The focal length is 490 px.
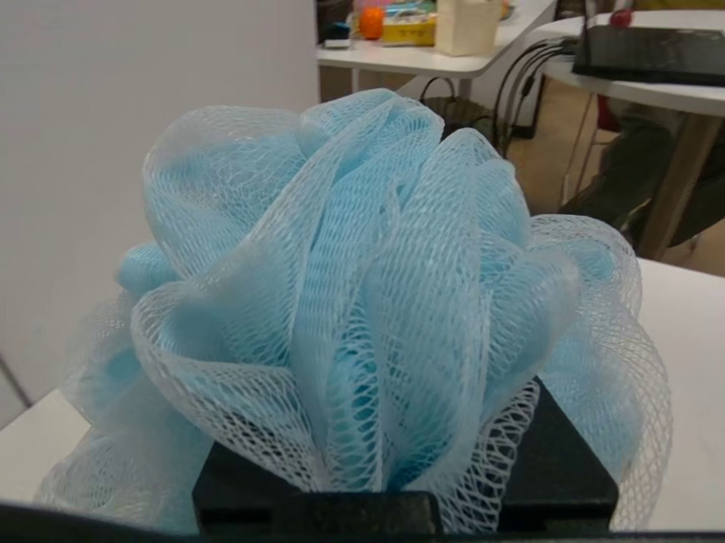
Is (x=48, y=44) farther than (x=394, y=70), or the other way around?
(x=394, y=70)

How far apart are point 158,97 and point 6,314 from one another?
201mm

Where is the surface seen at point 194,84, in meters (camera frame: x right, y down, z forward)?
(-0.148, -0.166, 0.417)

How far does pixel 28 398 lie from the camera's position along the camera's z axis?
341mm

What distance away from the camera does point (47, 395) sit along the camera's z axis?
35.5cm

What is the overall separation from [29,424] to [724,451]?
0.471m

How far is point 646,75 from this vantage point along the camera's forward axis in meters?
0.972

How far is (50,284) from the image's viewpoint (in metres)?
0.335

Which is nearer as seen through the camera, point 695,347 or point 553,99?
point 695,347

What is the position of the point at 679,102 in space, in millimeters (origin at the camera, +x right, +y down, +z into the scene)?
(574, -309, 921)

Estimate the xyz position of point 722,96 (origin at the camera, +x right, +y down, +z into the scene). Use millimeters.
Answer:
(635, -311, 903)

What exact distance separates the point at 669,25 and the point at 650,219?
21.89 inches

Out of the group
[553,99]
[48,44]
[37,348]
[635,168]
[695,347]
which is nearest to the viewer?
[48,44]

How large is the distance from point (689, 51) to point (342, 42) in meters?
0.881

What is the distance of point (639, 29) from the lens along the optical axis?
1.250 m

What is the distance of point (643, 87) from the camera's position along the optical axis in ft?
3.089

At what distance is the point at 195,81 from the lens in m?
0.419

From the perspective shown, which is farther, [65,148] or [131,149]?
[131,149]

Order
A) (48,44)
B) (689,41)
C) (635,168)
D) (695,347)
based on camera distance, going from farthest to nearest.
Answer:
(635,168)
(689,41)
(695,347)
(48,44)

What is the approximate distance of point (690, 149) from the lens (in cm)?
113.3

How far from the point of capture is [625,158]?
75.45 inches

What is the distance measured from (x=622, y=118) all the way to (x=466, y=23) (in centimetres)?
102.3

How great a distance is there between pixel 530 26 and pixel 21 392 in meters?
1.823
